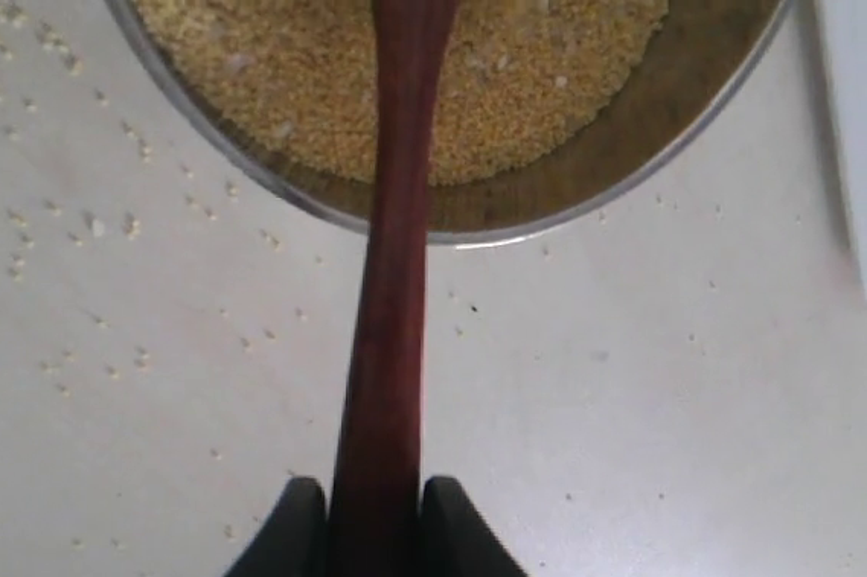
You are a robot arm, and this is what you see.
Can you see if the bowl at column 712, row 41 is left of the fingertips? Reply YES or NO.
NO.
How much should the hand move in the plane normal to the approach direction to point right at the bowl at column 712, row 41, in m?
0.070 m right, 0.074 m up.
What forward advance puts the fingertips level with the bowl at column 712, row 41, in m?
0.065 m.
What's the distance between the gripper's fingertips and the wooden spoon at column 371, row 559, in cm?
1.6 cm.
